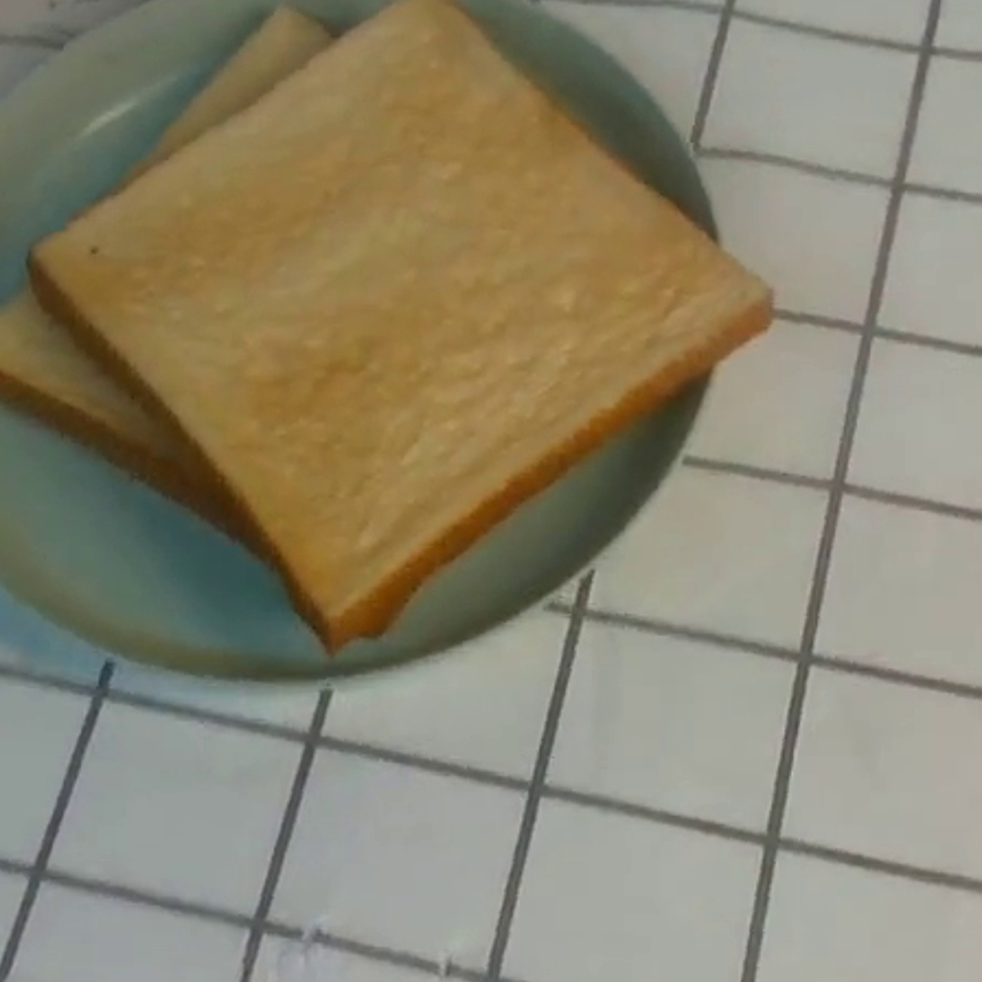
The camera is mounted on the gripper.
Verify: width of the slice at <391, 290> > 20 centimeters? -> Nope
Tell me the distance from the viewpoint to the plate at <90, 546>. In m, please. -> Approximately 0.435 meters
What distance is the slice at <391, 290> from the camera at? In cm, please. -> Approximately 41.6 centimeters
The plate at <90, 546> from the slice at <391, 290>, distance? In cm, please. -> Approximately 8.7 centimeters
